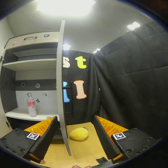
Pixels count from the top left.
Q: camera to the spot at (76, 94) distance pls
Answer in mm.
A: 1059 mm.
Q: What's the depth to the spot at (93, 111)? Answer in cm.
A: 110.9 cm.
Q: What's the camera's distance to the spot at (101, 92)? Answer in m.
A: 1.158 m.
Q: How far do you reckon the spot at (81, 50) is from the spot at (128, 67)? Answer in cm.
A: 106.2 cm.
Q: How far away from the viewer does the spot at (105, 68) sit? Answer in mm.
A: 1080 mm.
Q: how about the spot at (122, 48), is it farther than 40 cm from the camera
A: Yes.
